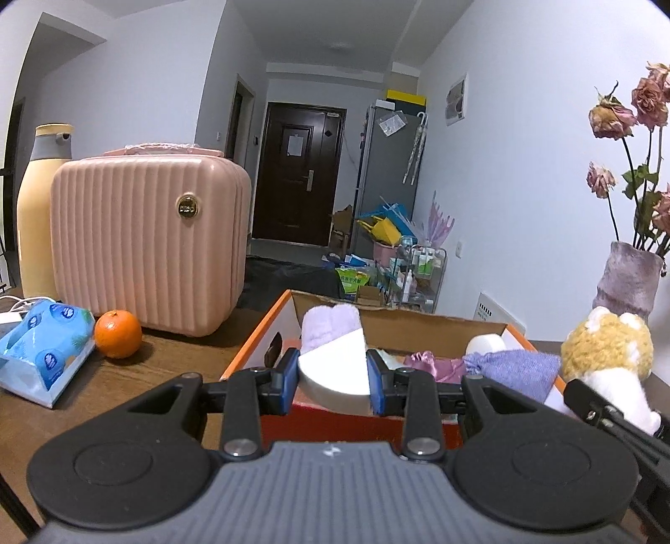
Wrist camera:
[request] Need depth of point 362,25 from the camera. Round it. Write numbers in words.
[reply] Two hundred forty-two centimetres.
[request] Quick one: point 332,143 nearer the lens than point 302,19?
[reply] No.
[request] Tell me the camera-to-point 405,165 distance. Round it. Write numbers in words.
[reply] Two hundred seventy-nine centimetres.
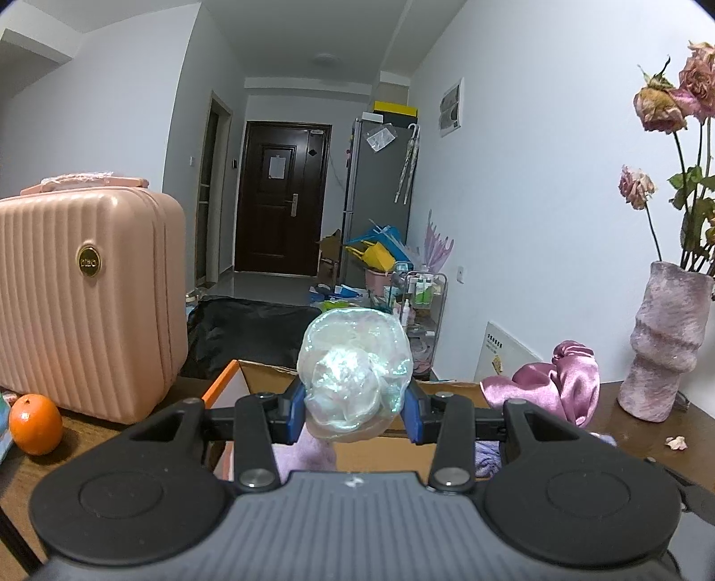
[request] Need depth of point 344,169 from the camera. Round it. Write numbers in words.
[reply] Four hundred thirty-seven centimetres.
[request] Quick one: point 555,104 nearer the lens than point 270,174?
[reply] Yes.
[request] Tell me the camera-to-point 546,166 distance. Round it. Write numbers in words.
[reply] Ninety-nine centimetres.
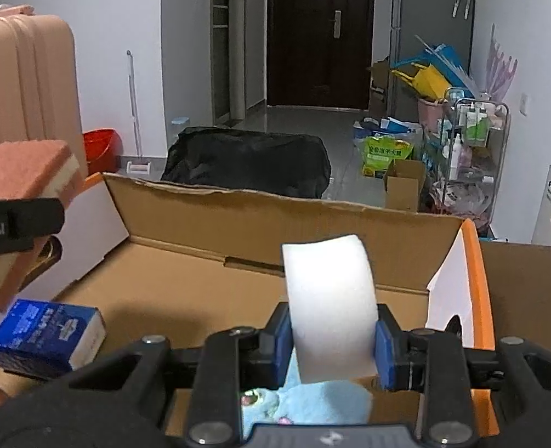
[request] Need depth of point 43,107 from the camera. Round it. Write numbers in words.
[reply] Thirty-six centimetres.
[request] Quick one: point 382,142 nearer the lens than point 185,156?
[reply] No.
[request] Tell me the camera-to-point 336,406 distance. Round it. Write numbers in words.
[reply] Eighteen centimetres.
